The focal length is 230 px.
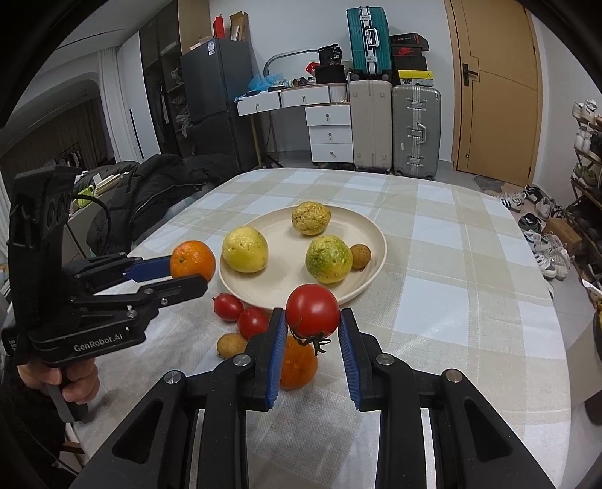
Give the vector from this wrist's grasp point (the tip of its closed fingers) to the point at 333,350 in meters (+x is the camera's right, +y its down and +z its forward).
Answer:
(0.019, 0.047, 0.074)

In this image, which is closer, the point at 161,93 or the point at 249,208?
the point at 249,208

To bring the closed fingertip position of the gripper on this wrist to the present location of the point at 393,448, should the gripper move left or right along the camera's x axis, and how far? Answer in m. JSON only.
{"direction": "right", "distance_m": 0.019}

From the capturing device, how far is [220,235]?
1.272ft

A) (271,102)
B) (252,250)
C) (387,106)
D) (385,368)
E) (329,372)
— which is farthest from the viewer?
(271,102)

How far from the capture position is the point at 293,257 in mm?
311

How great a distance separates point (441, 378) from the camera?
0.213ft

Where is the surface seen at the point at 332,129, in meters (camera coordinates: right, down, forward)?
(0.210, -1.303, 2.023)

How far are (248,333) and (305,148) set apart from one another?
3.186 meters

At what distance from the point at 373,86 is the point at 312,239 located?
2.085m

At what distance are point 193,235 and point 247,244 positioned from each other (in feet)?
0.675

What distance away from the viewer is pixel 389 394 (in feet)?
0.203

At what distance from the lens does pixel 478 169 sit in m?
2.460

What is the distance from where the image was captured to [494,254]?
0.900 ft

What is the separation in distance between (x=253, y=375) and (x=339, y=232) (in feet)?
0.943

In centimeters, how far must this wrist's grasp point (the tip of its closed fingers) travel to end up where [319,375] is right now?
8.5

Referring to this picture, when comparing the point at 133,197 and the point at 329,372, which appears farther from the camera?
the point at 133,197

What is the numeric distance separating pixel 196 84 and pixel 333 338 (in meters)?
3.345

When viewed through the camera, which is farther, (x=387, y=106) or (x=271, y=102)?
(x=271, y=102)

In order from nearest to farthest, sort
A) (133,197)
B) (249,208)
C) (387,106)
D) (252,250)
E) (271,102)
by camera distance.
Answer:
(252,250) < (249,208) < (133,197) < (387,106) < (271,102)

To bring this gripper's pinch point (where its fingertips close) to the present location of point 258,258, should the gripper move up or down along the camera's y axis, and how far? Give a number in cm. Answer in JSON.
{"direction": "up", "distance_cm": 3.8}

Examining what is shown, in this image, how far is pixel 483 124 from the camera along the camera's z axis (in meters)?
2.044

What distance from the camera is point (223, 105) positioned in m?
2.181

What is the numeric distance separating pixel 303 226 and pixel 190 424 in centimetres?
29.1

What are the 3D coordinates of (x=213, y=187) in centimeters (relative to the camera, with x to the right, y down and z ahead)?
(-43.6, -32.6, 92.6)

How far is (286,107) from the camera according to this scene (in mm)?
2057

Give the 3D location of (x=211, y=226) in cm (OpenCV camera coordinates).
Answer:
(-19.6, -6.7, 41.9)
